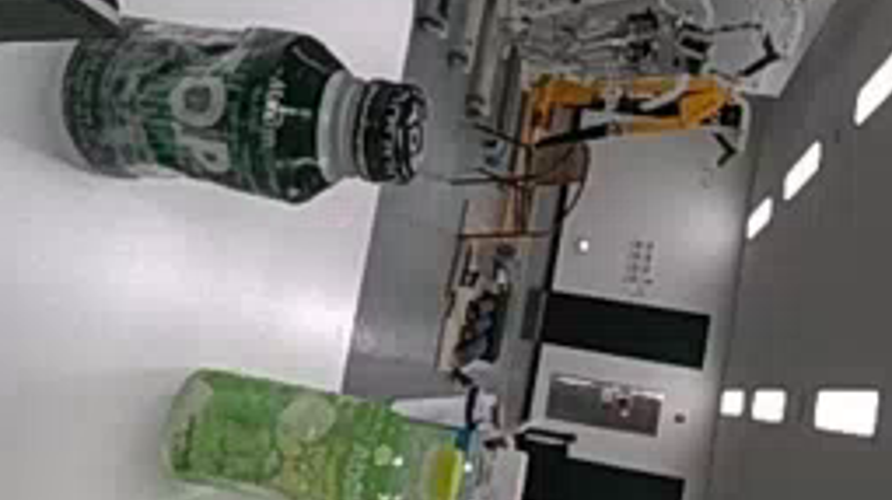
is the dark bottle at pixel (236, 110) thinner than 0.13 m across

Yes

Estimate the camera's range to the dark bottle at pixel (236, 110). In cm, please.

26.2 cm

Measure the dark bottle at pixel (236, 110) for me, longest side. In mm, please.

133 mm

